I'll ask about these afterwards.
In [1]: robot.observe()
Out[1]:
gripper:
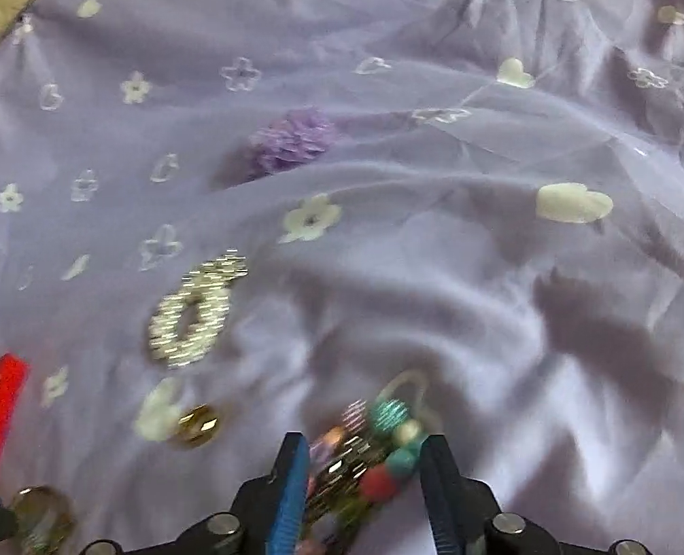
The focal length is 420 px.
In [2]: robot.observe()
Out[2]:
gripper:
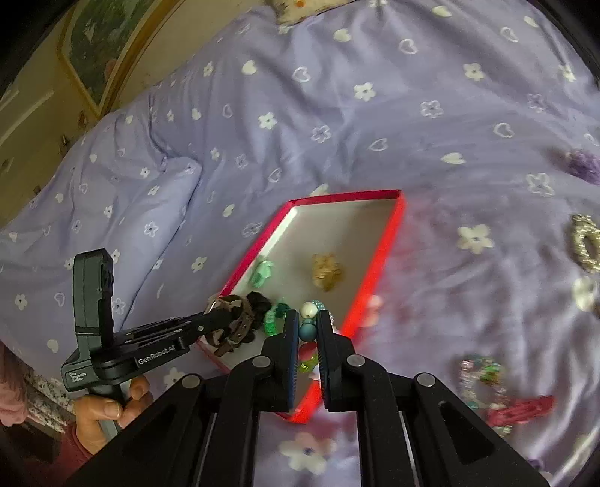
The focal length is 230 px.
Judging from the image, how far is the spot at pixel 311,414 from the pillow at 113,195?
89 centimeters.
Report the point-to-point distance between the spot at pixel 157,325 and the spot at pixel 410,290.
27 centimeters.
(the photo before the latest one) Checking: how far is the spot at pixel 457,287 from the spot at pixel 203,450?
14 centimeters.
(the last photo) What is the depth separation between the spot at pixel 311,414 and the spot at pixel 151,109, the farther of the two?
45 centimeters.
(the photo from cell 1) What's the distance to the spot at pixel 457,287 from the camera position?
17 centimeters.
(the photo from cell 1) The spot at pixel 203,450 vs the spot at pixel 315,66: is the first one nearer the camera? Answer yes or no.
Yes.
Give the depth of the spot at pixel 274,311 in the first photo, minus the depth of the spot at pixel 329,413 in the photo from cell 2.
5 centimeters.
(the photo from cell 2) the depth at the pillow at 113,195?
59 centimeters.
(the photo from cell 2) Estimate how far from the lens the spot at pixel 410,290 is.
21 centimeters.
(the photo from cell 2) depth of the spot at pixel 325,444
14 centimeters.
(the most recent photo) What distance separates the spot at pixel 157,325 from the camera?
20 centimeters.
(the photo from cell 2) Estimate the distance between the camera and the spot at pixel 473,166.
24 centimeters.
